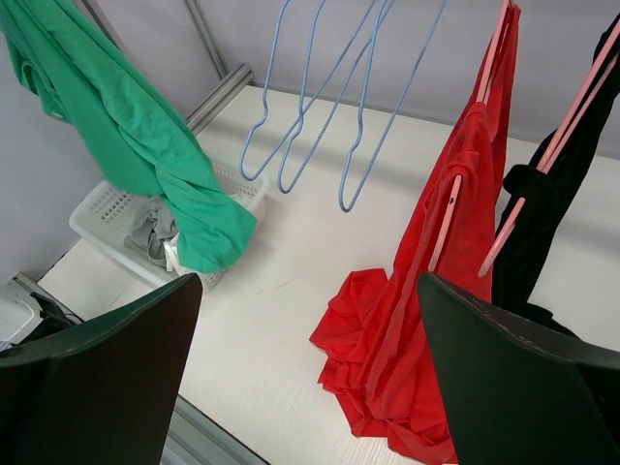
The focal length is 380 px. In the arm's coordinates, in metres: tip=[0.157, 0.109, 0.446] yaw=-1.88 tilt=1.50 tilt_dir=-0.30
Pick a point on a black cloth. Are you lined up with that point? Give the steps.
Black cloth: at (547, 194)
Spot straight below the gripper: (379, 437)
Offset right in the image ≈ 0.156 m
Offset up in the image ≈ 0.113 m
Image right, in the arm's axes = (cos(yaw), sin(yaw)) = (cos(-1.88), sin(-1.88)) = (-0.304, -0.953)
Image up, in the arm's axes = (-sin(yaw), cos(yaw)) = (0.953, -0.304)
Move = offset right · image right + offset up · image up = 0.156 · (-0.304, -0.953) + 0.113 · (0.953, -0.304) = (0.060, -0.183) m
Goal = tip + move = (0.157, 0.109) + (0.060, -0.183) = (0.217, -0.074) m
Distance to move = √(0.060² + (-0.183)²) = 0.193 m
Lined up (within 0.02 m)? 0.193 ≥ 0.02, so no
